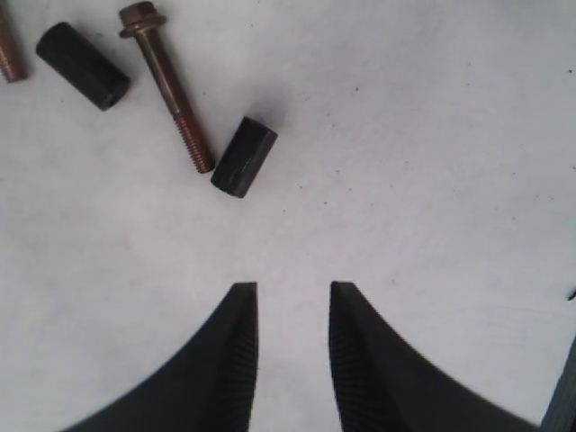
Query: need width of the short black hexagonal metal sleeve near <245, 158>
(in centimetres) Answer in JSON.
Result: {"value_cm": 1.7}
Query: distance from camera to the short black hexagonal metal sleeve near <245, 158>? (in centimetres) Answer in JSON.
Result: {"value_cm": 19.7}
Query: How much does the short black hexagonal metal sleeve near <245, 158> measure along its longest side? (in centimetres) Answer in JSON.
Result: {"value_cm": 3.5}
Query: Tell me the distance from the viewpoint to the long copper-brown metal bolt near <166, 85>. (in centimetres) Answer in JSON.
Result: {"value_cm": 19.0}
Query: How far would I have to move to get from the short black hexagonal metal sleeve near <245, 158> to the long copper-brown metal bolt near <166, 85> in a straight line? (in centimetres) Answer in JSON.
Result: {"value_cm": 4.6}
